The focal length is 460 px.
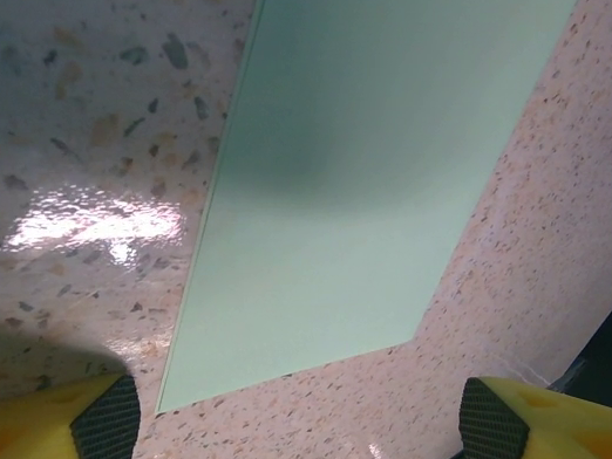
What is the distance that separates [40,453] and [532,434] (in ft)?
0.228

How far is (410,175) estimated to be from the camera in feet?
0.385

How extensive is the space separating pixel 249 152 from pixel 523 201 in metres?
0.134

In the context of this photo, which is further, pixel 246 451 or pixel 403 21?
pixel 246 451

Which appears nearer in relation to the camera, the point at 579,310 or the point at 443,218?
the point at 443,218

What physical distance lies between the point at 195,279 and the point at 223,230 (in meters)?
0.012

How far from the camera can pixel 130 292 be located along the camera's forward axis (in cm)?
8.0

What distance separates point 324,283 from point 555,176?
12.0 centimetres

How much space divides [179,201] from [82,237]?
0.016 m

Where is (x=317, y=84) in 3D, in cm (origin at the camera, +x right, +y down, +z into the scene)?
(0.2, -2.6, 8.3)

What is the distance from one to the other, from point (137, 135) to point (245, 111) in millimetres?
19

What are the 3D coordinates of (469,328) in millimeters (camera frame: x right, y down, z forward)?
(77, 47, 218)

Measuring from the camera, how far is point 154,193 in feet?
0.240

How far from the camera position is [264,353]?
11.8 cm

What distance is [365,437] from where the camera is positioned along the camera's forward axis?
0.207m

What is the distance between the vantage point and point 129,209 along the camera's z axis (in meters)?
0.072

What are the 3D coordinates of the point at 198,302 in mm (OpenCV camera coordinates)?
(-22, 15, 93)

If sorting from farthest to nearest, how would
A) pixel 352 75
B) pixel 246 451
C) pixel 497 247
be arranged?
pixel 497 247
pixel 246 451
pixel 352 75

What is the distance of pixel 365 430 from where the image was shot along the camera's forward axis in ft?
0.663

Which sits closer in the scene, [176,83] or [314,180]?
[176,83]

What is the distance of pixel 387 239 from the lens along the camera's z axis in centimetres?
12.7

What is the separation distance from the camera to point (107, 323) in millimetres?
81

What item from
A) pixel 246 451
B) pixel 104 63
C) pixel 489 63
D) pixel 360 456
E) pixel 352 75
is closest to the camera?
pixel 104 63
